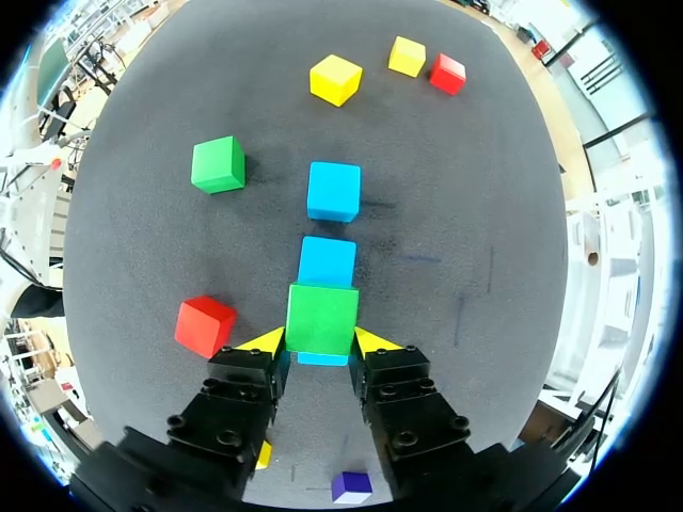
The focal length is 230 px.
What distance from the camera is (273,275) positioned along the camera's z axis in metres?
0.148

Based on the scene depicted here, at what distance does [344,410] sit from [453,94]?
0.301 meters

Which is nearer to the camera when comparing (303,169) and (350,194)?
(350,194)

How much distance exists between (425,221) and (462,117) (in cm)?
11.8

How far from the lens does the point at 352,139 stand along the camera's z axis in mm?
154

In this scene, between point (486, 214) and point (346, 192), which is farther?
point (486, 214)

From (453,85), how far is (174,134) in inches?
10.61

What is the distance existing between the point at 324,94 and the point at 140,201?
0.186 meters

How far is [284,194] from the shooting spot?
151 mm

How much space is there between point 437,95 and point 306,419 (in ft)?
1.007

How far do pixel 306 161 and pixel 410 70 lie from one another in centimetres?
14.4

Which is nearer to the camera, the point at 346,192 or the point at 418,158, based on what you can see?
the point at 346,192

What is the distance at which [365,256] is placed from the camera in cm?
15.0

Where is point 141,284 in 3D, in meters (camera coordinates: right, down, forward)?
(-0.162, 0.031, 0.145)

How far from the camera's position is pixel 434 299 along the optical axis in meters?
0.148

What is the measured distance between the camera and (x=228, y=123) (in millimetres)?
154

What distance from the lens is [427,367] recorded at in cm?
6.8

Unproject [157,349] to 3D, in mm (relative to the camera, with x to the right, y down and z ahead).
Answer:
(-150, 89, 142)

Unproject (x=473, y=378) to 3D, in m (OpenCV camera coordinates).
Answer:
(0.128, 0.114, 0.144)

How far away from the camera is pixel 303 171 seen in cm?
15.2

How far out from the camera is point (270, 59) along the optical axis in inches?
6.24
